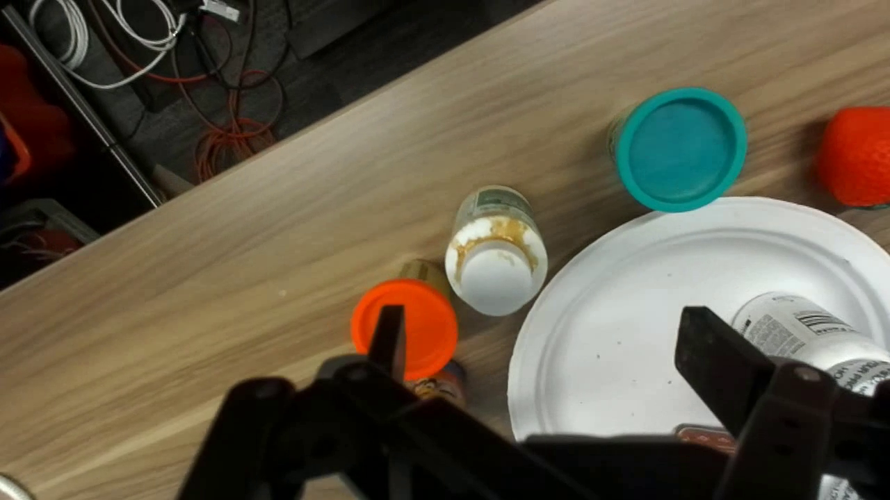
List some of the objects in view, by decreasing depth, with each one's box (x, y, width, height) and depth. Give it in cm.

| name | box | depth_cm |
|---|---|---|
| orange cable | [178, 70, 107, 113] | 136.1 |
| white cable | [29, 0, 157, 90] | 131.4 |
| red plastic object | [0, 44, 76, 141] | 113.4 |
| white paper plate | [508, 198, 382, 241] | 29.7 |
| white glue bottle | [732, 292, 158, 208] | 24.6 |
| orange lidded container | [351, 260, 107, 121] | 24.1 |
| red plastic object | [816, 107, 74, 101] | 22.3 |
| teal lidded container | [608, 88, 139, 124] | 21.4 |
| white glue bottle | [445, 185, 103, 131] | 18.5 |

